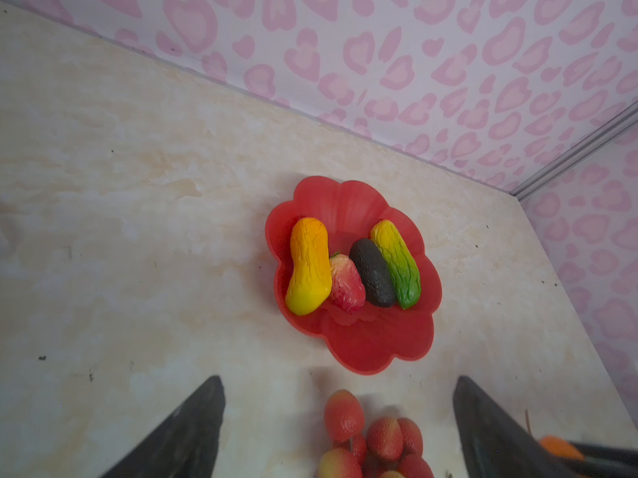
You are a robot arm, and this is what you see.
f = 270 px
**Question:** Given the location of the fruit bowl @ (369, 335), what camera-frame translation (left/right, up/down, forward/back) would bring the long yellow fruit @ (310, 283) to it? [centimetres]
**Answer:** Right by 6.6 centimetres / down by 7.2 centimetres / forward by 6.2 centimetres

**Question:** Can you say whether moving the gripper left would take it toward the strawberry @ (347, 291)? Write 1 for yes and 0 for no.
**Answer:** 0

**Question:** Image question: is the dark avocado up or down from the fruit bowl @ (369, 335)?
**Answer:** Up

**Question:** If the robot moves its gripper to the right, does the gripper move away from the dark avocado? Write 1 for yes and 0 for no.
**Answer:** 0

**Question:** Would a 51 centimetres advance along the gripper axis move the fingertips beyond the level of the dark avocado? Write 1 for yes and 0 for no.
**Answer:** 1

